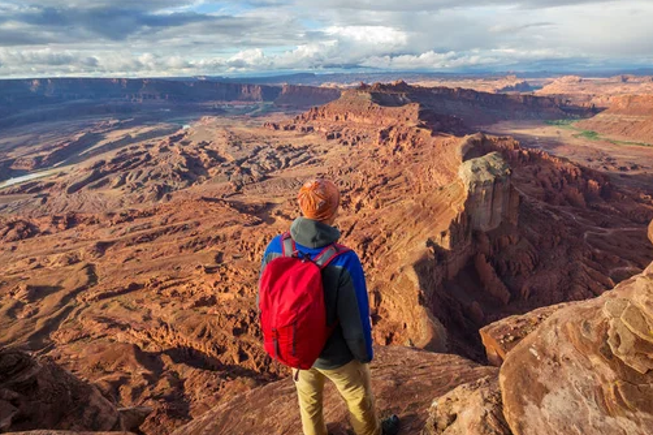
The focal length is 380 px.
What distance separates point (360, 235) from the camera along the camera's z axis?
72.9 ft

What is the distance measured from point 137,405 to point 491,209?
18251 mm

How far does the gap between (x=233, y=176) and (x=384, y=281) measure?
39.5m

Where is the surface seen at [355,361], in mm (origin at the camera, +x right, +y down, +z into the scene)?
(273, 1332, 3444)

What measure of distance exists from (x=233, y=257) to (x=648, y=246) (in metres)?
27.0

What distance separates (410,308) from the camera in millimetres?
15454

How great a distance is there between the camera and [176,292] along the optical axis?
21.6 m

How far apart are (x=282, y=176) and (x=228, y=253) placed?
2610 centimetres

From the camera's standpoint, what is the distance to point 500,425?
2.96 meters

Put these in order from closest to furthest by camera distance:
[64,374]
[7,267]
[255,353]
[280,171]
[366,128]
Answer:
[64,374] → [255,353] → [7,267] → [280,171] → [366,128]

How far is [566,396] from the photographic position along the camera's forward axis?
115 inches

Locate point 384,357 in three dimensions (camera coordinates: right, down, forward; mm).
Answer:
(1130, 2722, 7224)

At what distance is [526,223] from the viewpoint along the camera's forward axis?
2301 centimetres

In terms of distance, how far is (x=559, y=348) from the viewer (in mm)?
3390

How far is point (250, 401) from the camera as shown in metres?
5.72

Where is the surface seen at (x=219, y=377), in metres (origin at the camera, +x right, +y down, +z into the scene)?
(-3.99, 5.95, 13.95)

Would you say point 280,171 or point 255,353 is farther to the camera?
point 280,171

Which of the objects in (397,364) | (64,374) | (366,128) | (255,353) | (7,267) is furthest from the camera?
(366,128)

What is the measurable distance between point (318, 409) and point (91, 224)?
128 feet

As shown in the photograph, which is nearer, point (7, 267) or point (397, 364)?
point (397, 364)

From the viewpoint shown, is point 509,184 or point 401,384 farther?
point 509,184

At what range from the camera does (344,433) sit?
4.43 metres

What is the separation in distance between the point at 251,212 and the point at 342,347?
3239cm
